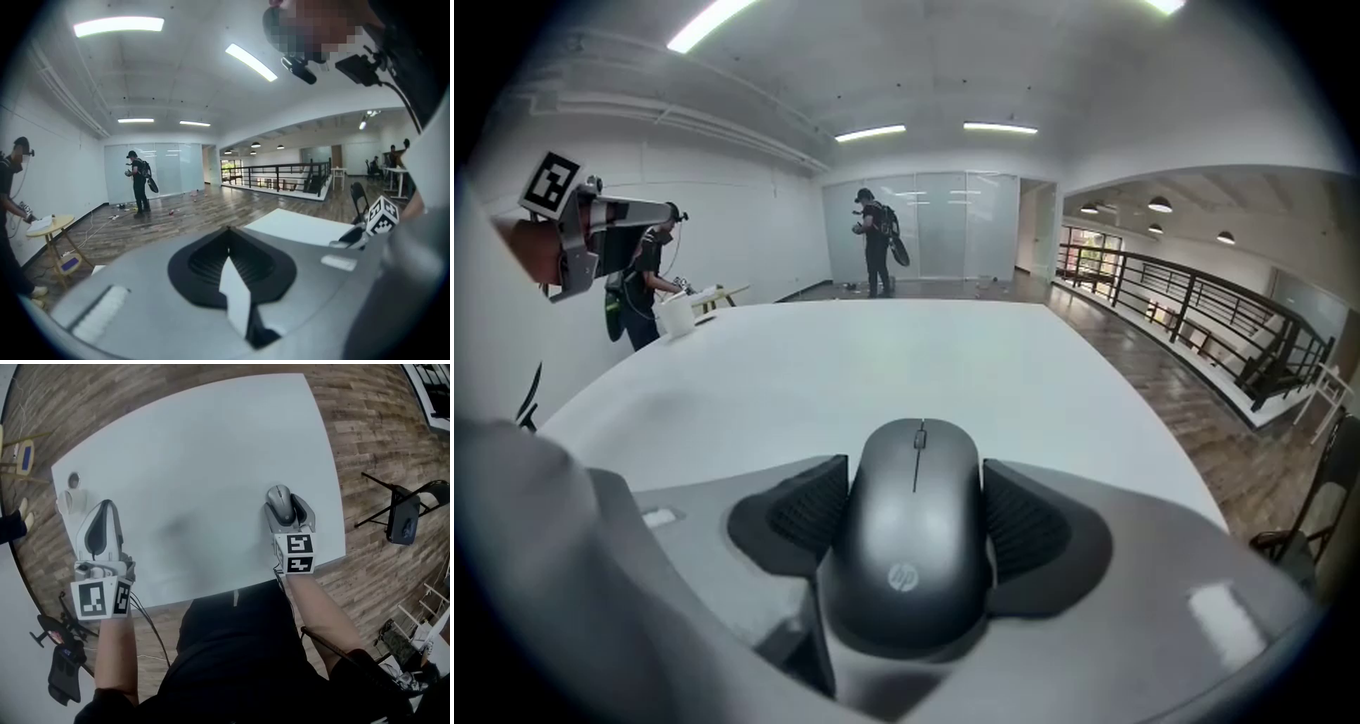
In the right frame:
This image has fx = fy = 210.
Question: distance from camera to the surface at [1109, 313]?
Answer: 2.43 metres

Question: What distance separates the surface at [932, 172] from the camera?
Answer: 3.24 metres

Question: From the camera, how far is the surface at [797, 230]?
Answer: 3.30 metres

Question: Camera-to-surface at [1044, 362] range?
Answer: 0.21 metres

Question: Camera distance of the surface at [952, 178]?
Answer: 3.25 metres

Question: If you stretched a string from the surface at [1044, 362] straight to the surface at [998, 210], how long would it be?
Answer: 4.60 metres

